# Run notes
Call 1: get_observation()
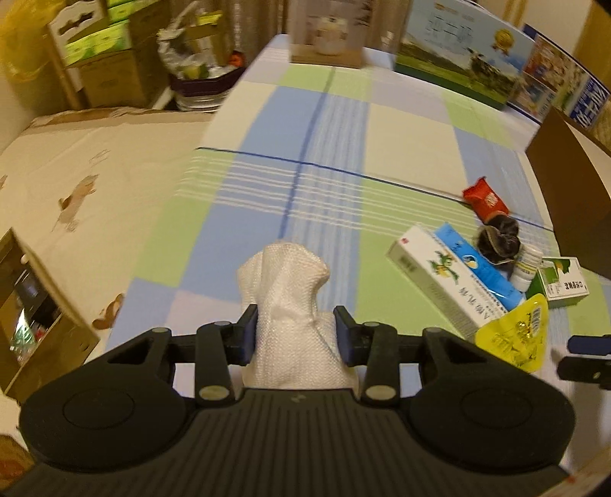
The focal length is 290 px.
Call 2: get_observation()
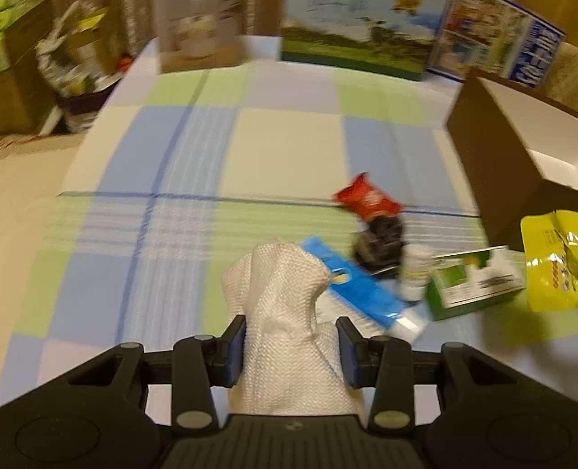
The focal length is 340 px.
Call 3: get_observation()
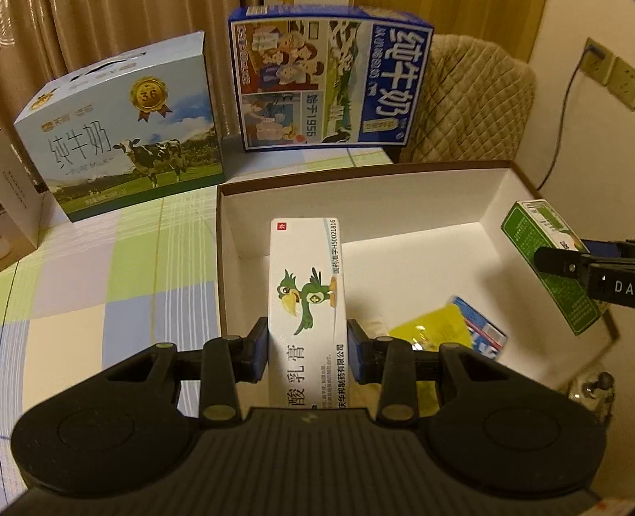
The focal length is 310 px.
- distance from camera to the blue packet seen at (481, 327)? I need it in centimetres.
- Its depth is about 27.6 cm.
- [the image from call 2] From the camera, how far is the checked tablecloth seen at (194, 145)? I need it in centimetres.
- Estimated at 39.5 cm.
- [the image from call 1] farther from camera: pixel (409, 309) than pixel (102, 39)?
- Nope.
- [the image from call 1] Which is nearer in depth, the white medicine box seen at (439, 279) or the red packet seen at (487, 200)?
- Should be the white medicine box.
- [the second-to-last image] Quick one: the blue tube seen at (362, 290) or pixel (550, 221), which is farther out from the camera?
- The blue tube seen at (362, 290) is farther.
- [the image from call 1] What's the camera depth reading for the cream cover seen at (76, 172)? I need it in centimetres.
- About 63.5 cm from the camera.
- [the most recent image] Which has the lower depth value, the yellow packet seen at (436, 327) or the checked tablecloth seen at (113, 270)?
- The yellow packet is closer to the camera.
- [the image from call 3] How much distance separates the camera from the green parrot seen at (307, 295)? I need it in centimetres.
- The green parrot seen at (307, 295) sits about 14.8 cm away.
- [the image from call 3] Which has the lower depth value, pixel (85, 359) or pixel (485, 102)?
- That would be pixel (85, 359).
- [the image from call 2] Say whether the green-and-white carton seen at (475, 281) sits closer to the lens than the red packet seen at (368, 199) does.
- Yep.
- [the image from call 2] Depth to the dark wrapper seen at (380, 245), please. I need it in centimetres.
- It's roughly 29.7 cm from the lens.
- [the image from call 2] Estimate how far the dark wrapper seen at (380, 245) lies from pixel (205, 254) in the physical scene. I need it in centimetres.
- 16.2 cm
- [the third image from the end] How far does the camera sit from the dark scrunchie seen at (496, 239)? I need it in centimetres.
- The depth is 24.2 cm.
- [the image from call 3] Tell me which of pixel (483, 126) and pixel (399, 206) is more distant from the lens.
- Pixel (483, 126) is deeper.
